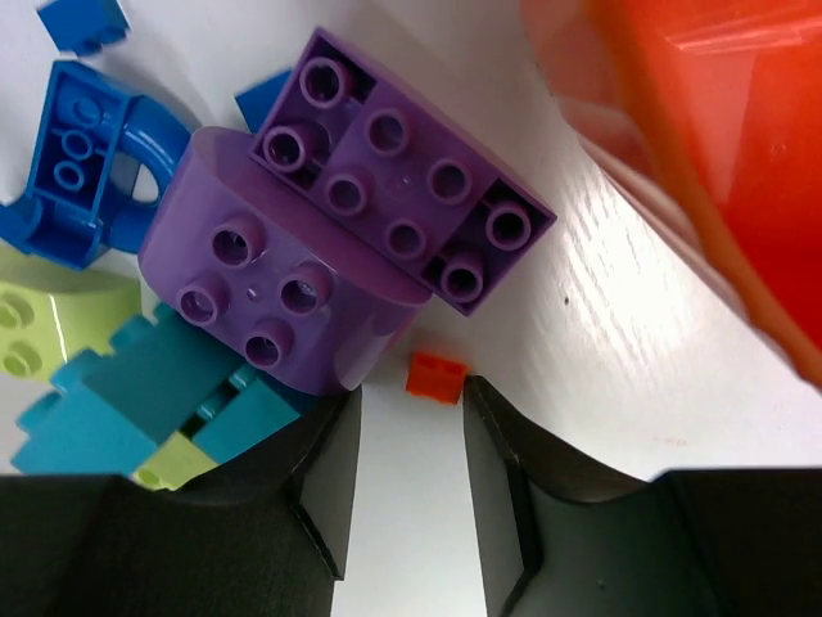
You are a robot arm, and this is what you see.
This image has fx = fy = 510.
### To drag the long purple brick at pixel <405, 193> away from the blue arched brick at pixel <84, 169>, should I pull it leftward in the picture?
No

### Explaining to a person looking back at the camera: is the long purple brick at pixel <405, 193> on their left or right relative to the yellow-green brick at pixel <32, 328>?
Left

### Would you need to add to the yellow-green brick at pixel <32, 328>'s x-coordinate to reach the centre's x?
Yes

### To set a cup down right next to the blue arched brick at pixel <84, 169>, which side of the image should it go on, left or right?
Left

